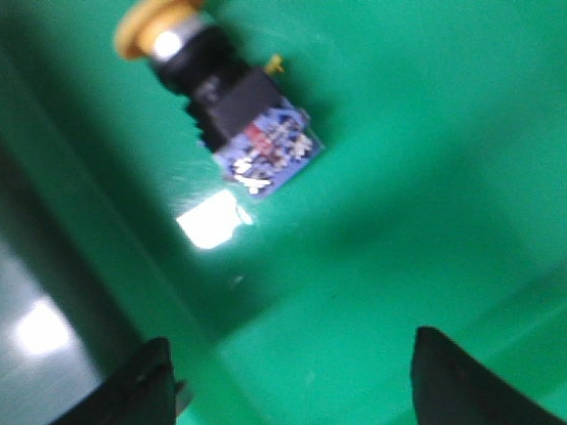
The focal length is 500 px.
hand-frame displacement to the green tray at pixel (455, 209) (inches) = right: 2.7, then up: 0.2, then forward: 4.2
